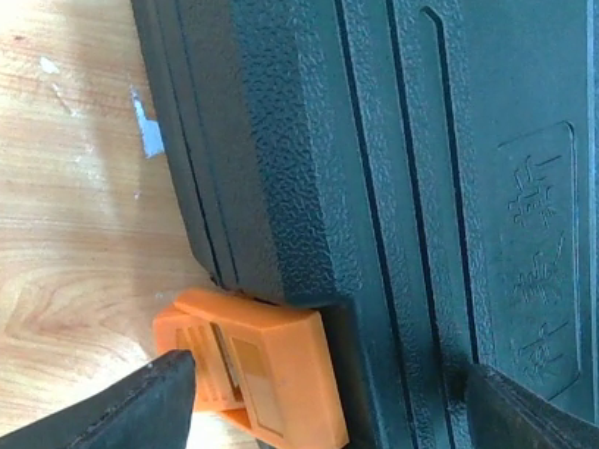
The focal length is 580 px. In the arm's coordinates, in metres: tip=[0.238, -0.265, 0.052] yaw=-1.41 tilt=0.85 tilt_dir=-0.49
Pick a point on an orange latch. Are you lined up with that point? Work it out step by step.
Orange latch: pixel (260, 354)
Where the gripper would land if lowered vertically: (327, 372)
Offset right in the image ≈ -0.026 m
Offset up in the image ≈ 0.014 m
Image right, in the arm's axes = (cos(yaw), sin(yaw)) = (cos(-1.41), sin(-1.41)) = (0.160, -0.987)
Image up, in the arm's axes = (-sin(yaw), cos(yaw)) = (0.987, 0.160)
Move = offset right * image right + offset up * image up = -0.026 * (0.160, -0.987) + 0.014 * (0.987, 0.160) = (0.010, 0.028) m
Goal = tip + move = (0.238, -0.265) + (0.010, 0.028) = (0.248, -0.237) m
Distance to move = sqrt(0.010^2 + 0.028^2) = 0.030 m
Lined up (within 0.02 m)? 0.030 >= 0.02, so no
